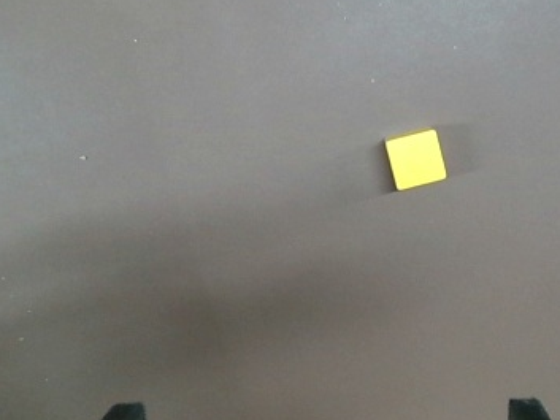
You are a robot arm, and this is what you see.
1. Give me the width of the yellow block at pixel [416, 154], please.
2.0 inches.
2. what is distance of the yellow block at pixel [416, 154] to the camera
23.9 inches.
